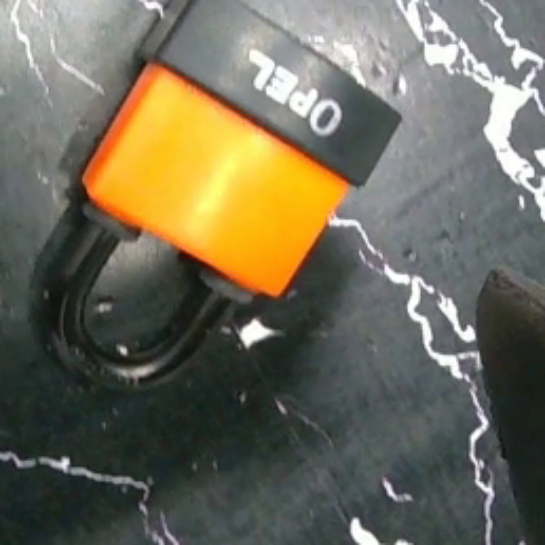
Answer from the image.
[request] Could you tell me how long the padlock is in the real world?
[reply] 7.3 centimetres
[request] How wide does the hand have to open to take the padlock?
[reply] 4.2 centimetres
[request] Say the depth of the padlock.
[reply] 13.9 centimetres
